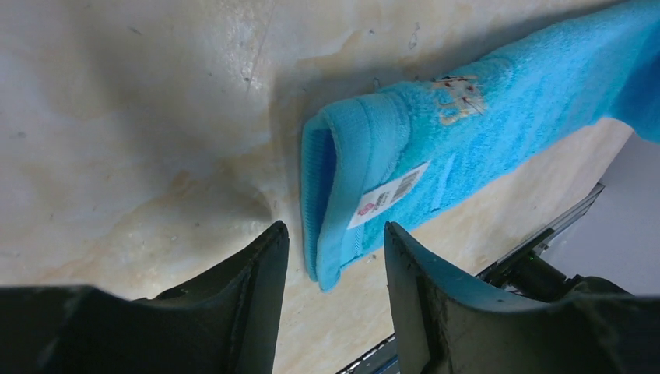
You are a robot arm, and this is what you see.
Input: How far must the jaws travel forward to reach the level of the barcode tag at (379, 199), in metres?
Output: 0.014 metres
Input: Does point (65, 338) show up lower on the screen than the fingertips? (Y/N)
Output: Y
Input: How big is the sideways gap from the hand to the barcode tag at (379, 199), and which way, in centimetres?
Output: right 2.0 centimetres
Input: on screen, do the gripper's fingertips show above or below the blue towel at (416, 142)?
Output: below
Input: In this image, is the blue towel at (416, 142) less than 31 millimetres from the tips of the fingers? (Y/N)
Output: N
